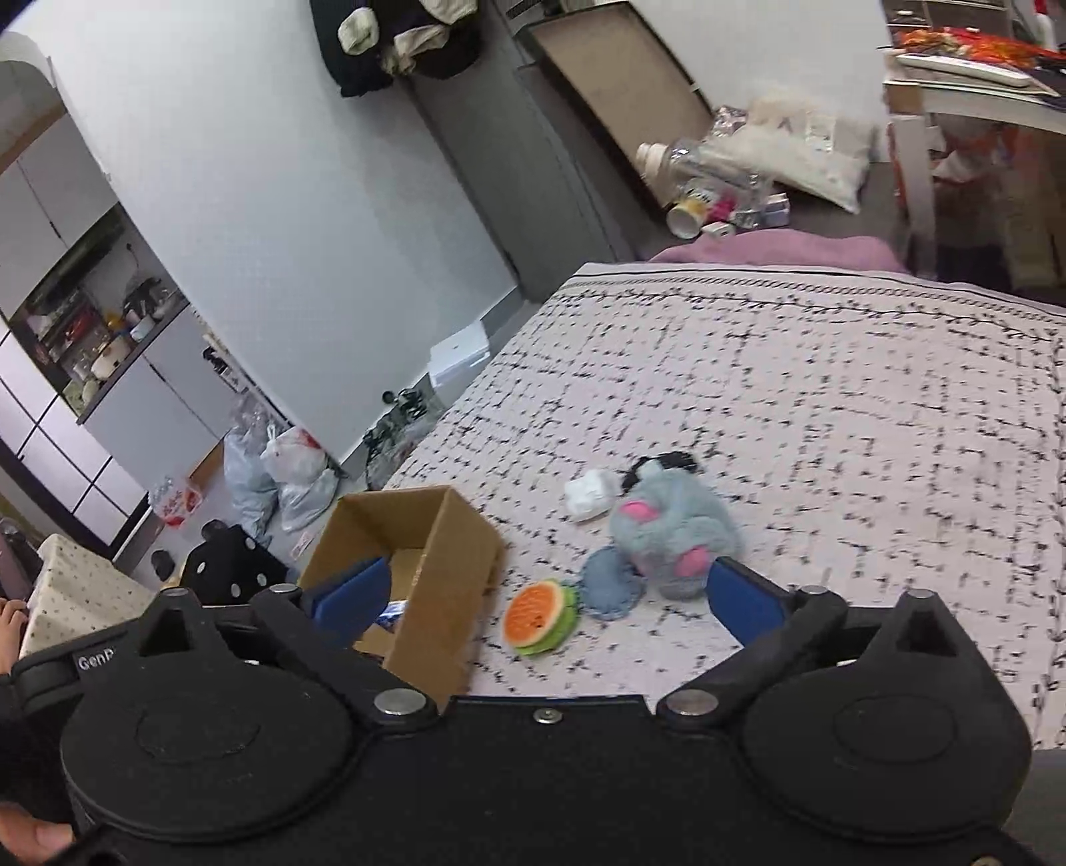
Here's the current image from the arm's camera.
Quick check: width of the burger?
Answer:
5.8 cm
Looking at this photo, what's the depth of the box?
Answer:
35.2 cm
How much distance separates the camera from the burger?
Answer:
35.0 cm
